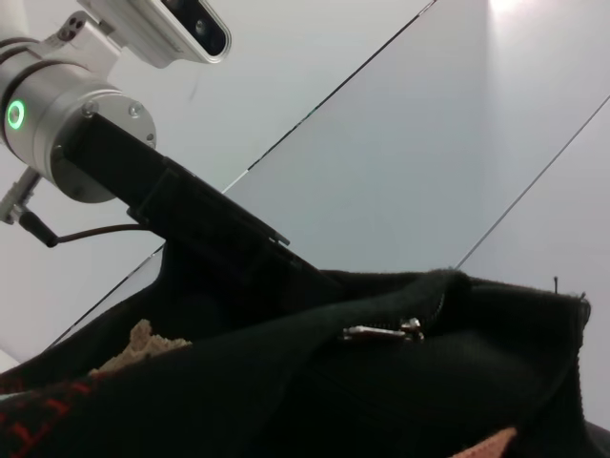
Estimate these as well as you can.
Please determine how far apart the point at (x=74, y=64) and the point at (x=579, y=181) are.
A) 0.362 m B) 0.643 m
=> B
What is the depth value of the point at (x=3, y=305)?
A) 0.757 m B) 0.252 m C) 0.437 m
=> A
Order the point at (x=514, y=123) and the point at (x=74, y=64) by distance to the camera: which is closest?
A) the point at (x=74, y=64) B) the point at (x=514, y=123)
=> A
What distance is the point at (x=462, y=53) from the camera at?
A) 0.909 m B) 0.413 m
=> A
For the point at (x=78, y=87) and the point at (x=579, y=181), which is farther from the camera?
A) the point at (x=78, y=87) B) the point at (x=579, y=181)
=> B
